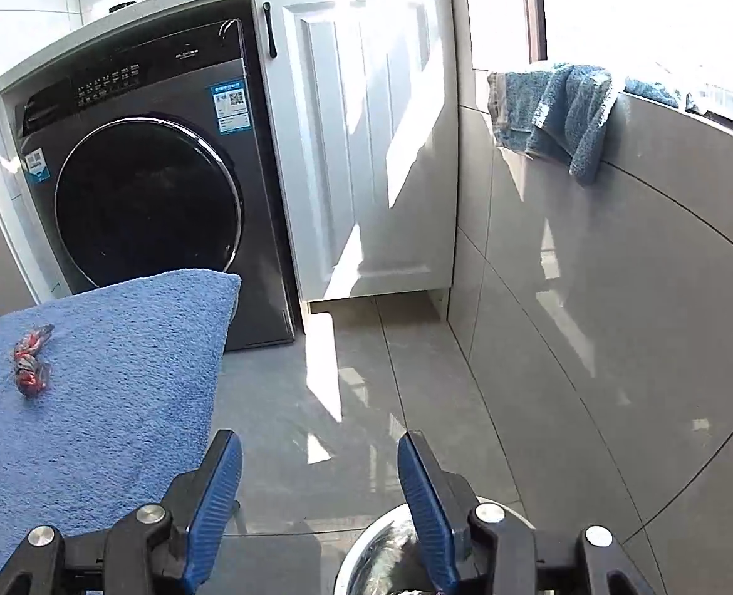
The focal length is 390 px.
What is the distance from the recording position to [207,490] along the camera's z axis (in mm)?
77

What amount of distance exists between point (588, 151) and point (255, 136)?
0.624 m

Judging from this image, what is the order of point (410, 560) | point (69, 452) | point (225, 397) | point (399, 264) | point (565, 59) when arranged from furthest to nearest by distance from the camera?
point (399, 264)
point (225, 397)
point (565, 59)
point (410, 560)
point (69, 452)

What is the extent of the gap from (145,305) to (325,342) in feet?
2.242

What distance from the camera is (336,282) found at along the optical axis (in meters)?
0.987

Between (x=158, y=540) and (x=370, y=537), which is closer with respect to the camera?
(x=158, y=540)

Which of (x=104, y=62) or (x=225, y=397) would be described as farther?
(x=225, y=397)

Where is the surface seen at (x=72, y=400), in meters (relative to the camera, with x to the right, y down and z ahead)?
(-0.269, 0.089, 0.270)

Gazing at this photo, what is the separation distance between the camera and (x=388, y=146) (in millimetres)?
809

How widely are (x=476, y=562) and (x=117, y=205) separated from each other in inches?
36.17

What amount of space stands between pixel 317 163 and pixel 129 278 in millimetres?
537

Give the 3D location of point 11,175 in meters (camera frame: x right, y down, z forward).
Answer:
(-0.890, -0.360, 0.642)

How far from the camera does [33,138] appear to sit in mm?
597

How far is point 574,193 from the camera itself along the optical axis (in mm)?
441

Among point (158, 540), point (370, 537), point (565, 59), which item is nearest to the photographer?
point (158, 540)

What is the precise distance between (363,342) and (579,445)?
0.672 m

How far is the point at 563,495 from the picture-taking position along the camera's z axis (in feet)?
1.610

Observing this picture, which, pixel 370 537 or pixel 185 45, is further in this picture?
pixel 185 45

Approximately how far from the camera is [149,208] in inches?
29.32

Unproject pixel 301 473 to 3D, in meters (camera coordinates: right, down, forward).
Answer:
(-0.128, 0.356, 0.716)

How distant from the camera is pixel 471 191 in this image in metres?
0.814

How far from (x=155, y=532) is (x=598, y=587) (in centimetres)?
9.0

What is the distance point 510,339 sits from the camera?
70.3 cm
